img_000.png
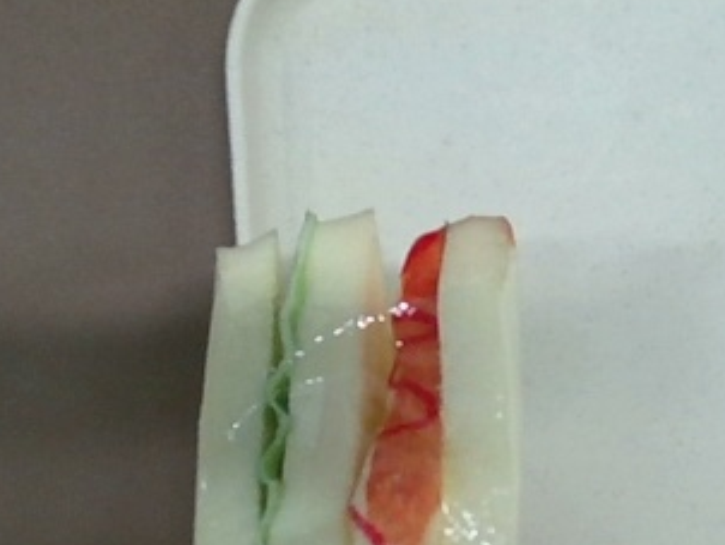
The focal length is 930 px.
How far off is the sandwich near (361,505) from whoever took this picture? Roughly 11.4 cm
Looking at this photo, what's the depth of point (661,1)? Roughly 21.9 cm
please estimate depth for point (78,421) Roughly 24.0 cm
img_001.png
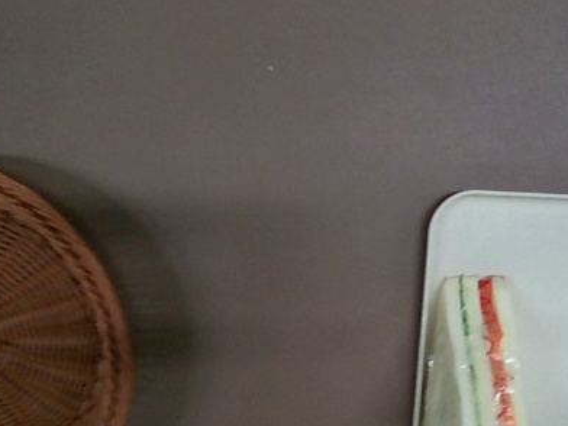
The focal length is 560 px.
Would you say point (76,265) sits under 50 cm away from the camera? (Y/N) Y
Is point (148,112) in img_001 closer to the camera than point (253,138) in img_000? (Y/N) N
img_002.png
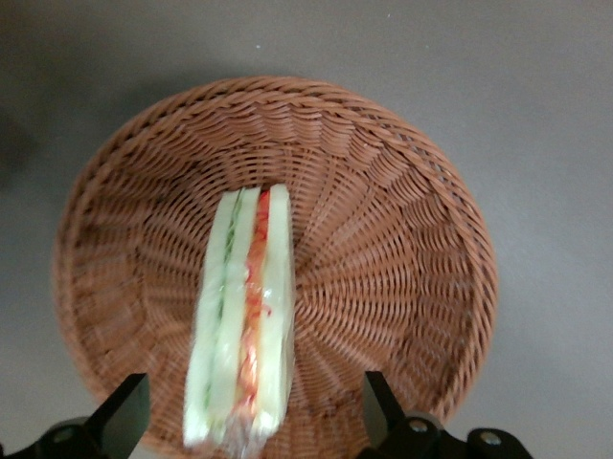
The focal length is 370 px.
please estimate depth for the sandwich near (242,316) Roughly 19.7 cm
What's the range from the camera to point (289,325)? Roughly 20.7 cm
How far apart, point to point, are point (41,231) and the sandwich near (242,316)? Roughly 20.5 cm
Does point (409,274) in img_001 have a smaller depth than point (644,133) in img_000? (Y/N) N
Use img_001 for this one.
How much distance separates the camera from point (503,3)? Roughly 41.7 cm
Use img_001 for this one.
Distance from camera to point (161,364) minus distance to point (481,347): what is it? Roughly 6.7 cm
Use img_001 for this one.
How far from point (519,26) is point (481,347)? Roughly 24.0 cm
